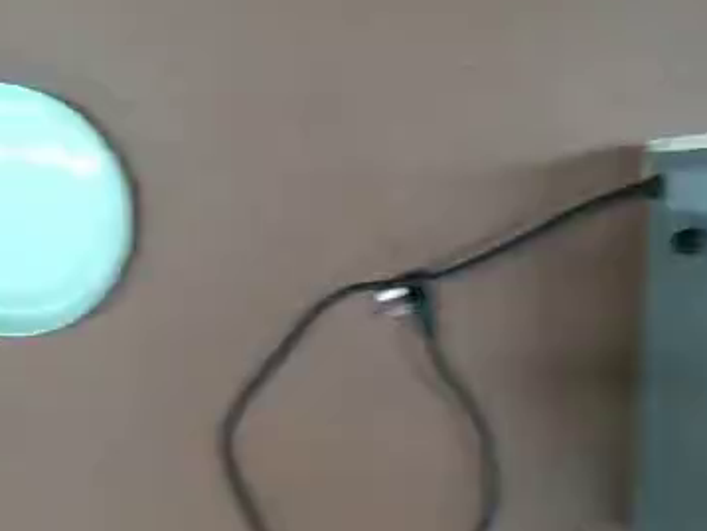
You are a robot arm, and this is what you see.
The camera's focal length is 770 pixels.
What is the depth value of the spot at pixel (263, 496)? Use mm. A rough figure will do.
=> 626 mm
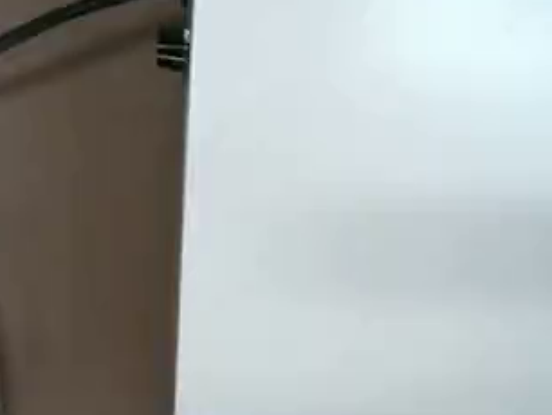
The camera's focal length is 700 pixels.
What is the depth value of the spot at pixel (138, 13)? Use mm. A rough figure will do.
=> 398 mm
